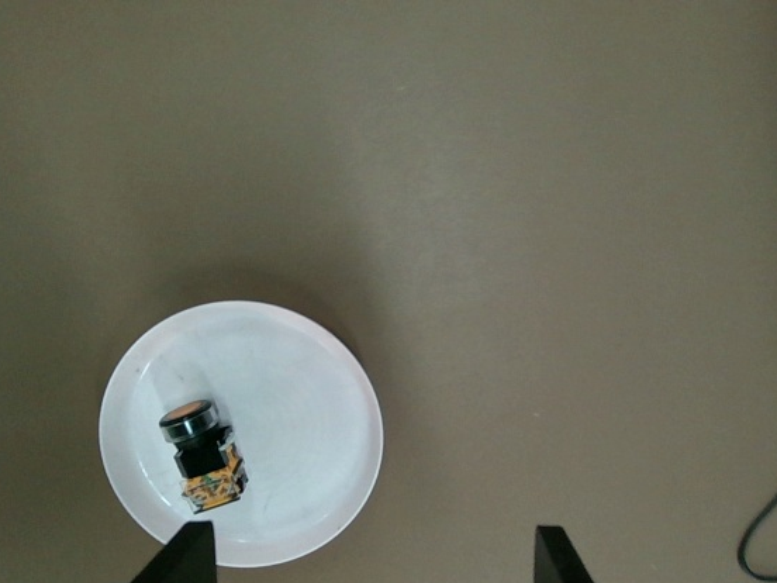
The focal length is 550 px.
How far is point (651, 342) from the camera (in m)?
0.39
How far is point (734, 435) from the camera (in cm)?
40.4
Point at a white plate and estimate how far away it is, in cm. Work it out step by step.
Location: (294, 395)
Edges: (110, 381), (374, 483)
Apparent size = sqrt((374 - 110)^2 + (483 - 381)^2) = 283 px
Physical size: about 18.5 cm
Distance = focal length * physical size / apparent size = 550 * 18.5 / 283 = 36.0 cm
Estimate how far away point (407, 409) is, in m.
0.38
